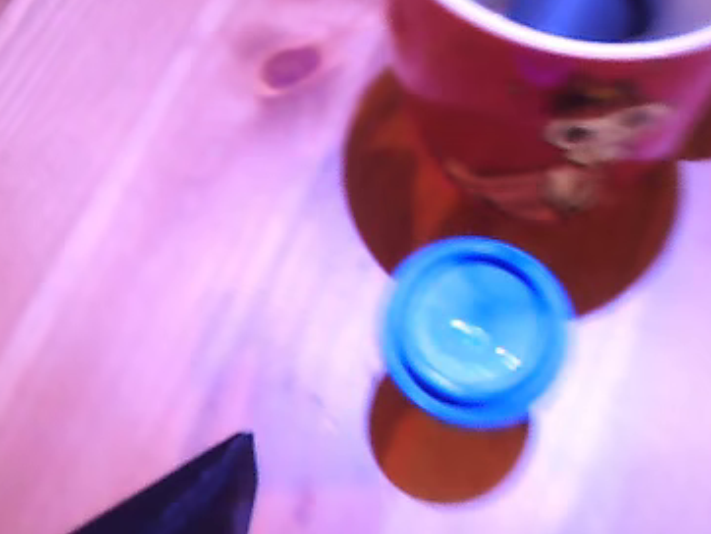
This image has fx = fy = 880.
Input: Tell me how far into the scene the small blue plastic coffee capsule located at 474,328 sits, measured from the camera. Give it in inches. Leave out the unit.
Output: 6.1
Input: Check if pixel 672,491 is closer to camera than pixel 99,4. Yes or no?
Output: Yes
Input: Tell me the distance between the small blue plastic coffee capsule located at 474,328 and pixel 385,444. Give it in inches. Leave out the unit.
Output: 1.9
